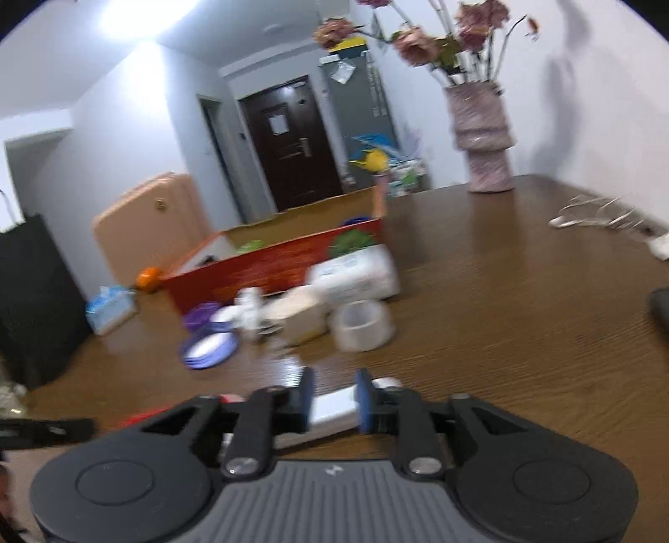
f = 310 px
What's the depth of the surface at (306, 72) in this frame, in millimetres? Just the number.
3719
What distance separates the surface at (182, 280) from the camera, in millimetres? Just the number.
396
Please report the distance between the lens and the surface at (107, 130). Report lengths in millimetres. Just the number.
2193
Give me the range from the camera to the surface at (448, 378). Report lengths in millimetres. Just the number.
203
